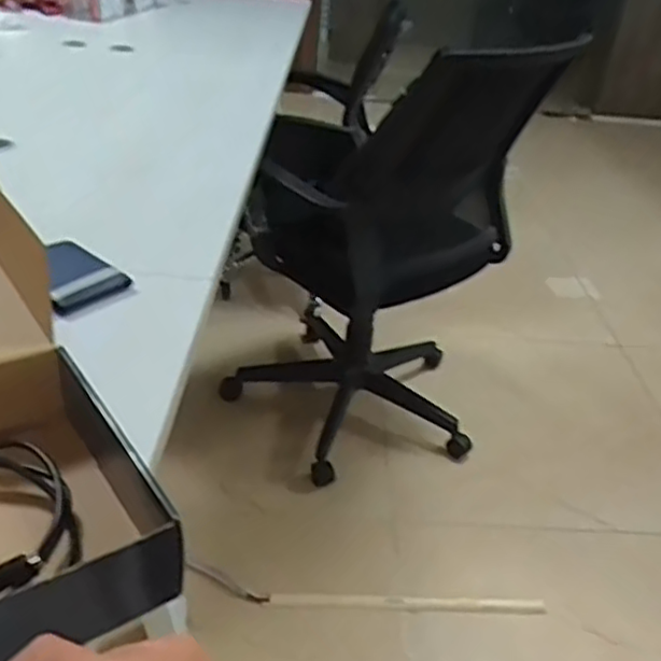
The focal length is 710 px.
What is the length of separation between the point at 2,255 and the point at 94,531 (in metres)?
0.332

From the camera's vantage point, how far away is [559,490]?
1.652 m

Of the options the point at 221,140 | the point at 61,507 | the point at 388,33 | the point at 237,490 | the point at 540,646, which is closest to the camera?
the point at 61,507

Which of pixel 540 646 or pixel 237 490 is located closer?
pixel 540 646

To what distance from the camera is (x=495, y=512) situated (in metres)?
1.668

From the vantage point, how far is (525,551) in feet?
4.649

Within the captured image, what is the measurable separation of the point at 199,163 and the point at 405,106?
1.320 feet

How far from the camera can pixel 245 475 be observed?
1.743m

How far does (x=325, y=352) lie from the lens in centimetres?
205.8

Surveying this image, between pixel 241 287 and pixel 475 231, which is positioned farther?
pixel 241 287

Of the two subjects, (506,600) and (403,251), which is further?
(403,251)

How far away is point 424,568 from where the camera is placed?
57.79 inches

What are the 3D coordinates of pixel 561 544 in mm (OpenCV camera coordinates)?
(473, 438, 1437)

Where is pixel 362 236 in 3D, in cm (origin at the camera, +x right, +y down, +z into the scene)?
(5.9, -17.5, 133.0)

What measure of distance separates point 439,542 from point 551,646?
28.6cm

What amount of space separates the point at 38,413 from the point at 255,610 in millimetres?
853

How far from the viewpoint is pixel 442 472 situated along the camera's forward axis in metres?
1.730

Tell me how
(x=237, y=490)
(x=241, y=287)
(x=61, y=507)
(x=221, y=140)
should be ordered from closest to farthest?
(x=61, y=507) → (x=221, y=140) → (x=237, y=490) → (x=241, y=287)

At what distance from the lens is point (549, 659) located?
1313 millimetres

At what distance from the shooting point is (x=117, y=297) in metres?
0.843

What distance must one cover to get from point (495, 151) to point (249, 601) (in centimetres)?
98.9

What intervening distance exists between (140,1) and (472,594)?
201.4 cm

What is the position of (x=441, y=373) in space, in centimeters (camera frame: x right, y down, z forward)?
(30.9, 11.8, 196.0)
